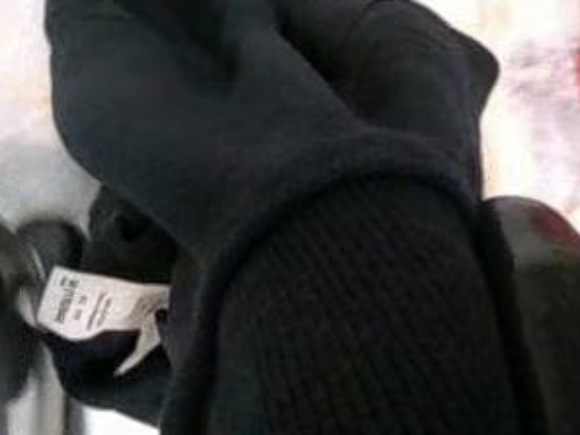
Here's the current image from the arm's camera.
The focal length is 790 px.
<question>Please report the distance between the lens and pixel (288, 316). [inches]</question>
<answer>That's 2.6 inches.</answer>
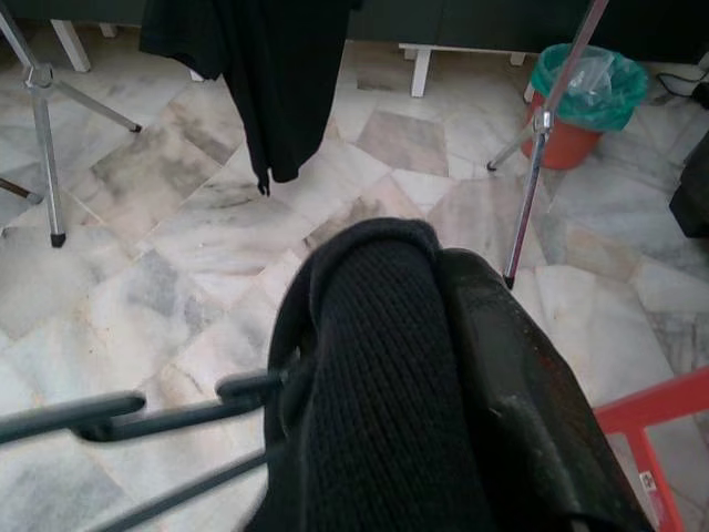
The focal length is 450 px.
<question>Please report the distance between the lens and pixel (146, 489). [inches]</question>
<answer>That's 30.5 inches.</answer>
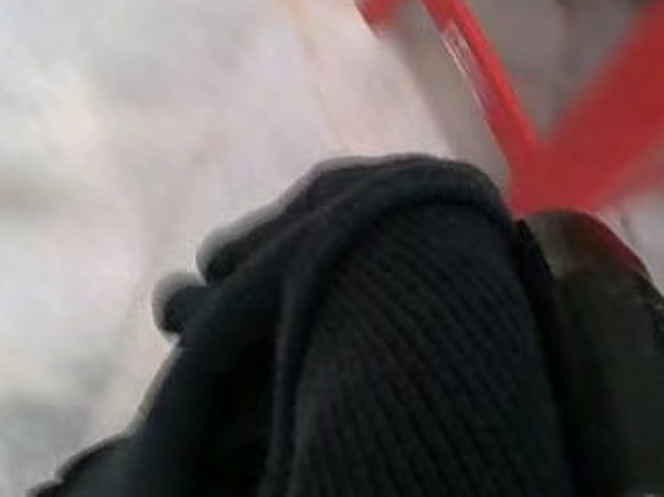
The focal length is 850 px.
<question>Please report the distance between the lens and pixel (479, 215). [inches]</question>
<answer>That's 2.9 inches.</answer>
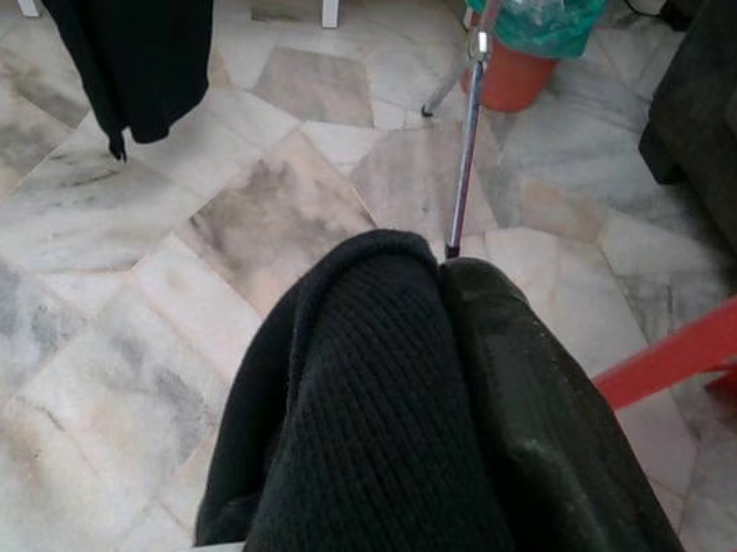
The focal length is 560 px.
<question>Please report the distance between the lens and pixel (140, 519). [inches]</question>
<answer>That's 29.1 inches.</answer>
